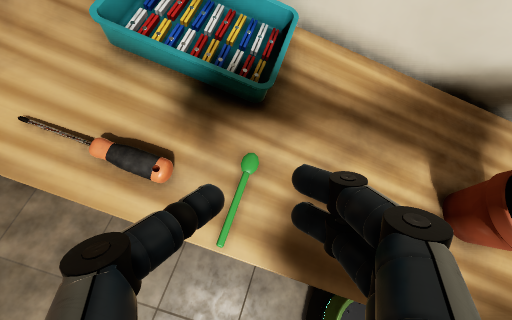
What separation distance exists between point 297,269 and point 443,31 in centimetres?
46.1

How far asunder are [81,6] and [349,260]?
50.4 centimetres

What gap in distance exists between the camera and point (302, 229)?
4.68 inches

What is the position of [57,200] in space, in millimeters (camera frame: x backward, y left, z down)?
(-942, 837, 171)

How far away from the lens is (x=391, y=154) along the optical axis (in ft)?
1.265

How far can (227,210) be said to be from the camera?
30.4 centimetres

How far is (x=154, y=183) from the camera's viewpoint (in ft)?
0.971

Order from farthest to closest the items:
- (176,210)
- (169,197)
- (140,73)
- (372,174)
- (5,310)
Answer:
(5,310), (372,174), (140,73), (169,197), (176,210)

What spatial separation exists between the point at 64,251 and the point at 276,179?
103.0cm

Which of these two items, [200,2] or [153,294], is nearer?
[200,2]

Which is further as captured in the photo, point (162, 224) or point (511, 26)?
point (511, 26)

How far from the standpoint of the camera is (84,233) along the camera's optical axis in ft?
3.032

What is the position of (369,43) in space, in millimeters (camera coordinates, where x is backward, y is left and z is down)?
(-443, -225, -231)

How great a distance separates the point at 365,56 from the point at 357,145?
222 millimetres

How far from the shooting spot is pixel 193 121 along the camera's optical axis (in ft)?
1.095

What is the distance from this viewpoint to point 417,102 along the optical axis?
17.18 inches

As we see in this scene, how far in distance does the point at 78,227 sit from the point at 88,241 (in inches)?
43.80

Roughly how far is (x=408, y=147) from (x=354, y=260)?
392 mm

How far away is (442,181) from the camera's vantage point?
38.9cm

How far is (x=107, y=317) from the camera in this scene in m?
0.055

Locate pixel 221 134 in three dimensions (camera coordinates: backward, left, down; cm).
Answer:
(-33.6, 5.2, -3.8)

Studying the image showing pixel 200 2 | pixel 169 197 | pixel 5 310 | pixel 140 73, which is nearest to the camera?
pixel 169 197

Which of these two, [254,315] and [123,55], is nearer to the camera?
[123,55]
